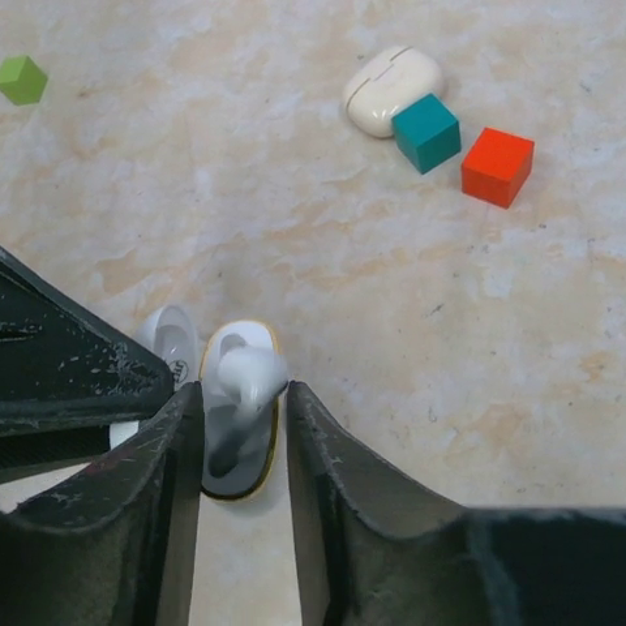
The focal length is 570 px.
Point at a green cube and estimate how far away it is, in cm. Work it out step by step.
Location: (20, 77)
Endpoints: (6, 96), (36, 65)
Span in the image = sqrt((36 - 6)^2 + (96 - 65)^2) = 43 px
Physical span ≈ 3.4 cm
Distance = focal length * physical span / span in the image = 570 * 3.4 / 43 = 45.1 cm
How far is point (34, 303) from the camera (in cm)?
14.0
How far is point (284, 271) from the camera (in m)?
0.313
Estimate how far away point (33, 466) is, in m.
0.147
